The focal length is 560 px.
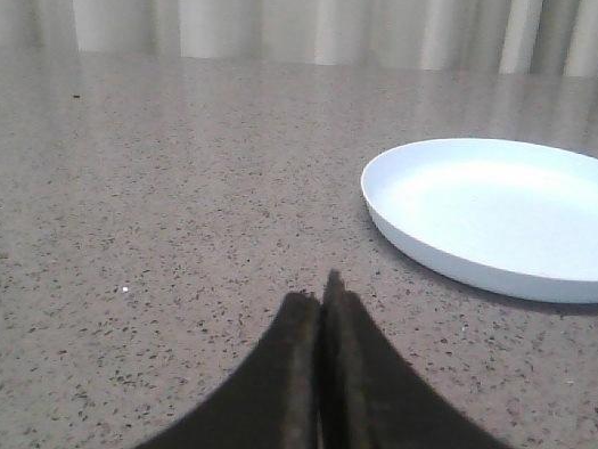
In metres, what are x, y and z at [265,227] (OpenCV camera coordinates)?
(-0.019, 0.002, 0.318)

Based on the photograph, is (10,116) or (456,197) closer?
(456,197)

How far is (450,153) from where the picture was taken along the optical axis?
396 mm

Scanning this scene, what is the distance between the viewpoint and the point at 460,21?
2.260ft

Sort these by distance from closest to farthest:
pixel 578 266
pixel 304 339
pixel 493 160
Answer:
pixel 304 339
pixel 578 266
pixel 493 160

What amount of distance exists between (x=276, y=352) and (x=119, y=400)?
0.433 feet

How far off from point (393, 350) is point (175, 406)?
129 mm

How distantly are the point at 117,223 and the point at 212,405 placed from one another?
26.0 cm

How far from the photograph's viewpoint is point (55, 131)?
0.454m

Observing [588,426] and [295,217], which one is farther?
[295,217]

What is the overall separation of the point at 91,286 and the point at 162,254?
0.038 m

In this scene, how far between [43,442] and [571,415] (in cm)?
17.8

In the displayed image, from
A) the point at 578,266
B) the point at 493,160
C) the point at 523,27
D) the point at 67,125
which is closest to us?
the point at 578,266

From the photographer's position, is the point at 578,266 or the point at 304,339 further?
the point at 578,266

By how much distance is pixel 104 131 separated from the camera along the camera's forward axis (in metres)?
0.457

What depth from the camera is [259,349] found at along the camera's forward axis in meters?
0.094

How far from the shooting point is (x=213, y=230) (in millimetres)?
312

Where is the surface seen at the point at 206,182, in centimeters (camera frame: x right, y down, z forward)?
(-6.1, -2.8, 37.2)

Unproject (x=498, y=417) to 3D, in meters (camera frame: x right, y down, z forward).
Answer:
(0.070, 0.068, 0.197)

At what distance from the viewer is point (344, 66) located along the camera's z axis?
2.347 feet

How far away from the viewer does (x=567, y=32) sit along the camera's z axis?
695 mm

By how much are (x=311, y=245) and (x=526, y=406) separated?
0.136 metres

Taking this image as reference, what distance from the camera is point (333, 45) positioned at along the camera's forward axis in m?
0.706
